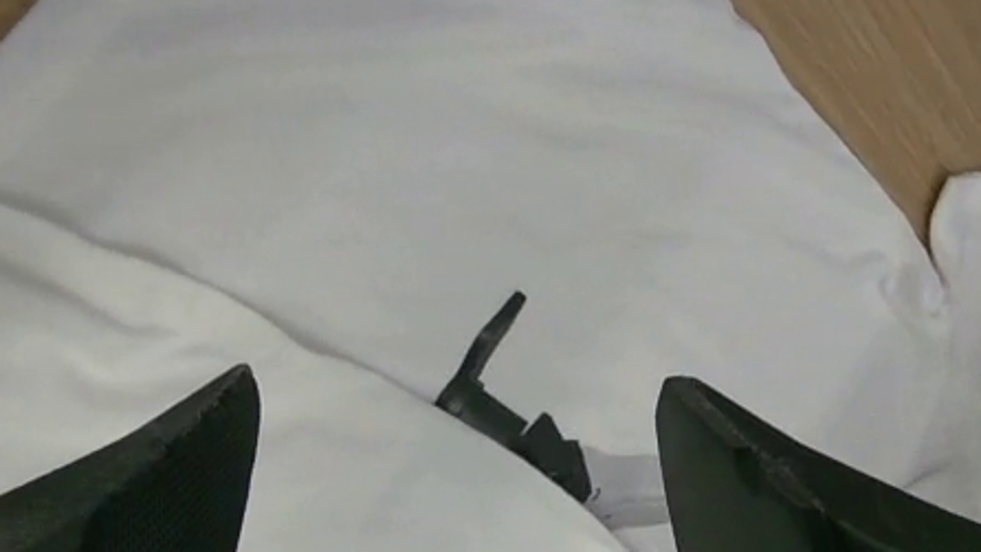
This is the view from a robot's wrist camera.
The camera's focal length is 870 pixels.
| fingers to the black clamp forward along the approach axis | 10.2 centimeters |
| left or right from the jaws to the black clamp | right |
